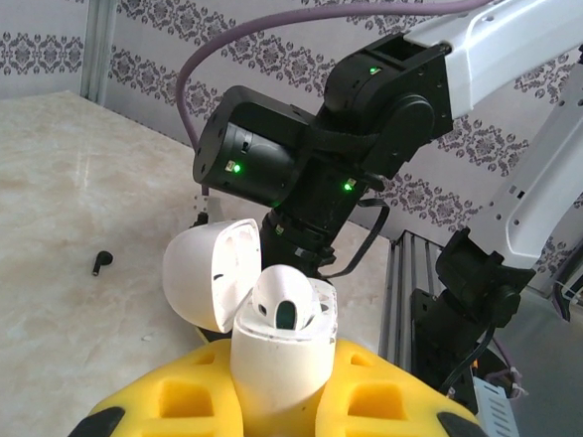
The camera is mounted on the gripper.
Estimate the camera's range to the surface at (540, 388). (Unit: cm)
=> 49.5 cm
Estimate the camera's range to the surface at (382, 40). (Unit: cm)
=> 28.5 cm
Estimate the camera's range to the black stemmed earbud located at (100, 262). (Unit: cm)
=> 39.6 cm
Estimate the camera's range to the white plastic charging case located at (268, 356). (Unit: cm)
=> 6.8 cm
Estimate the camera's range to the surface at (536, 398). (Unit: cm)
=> 47.4 cm
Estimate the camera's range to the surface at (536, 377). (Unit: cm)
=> 51.1 cm
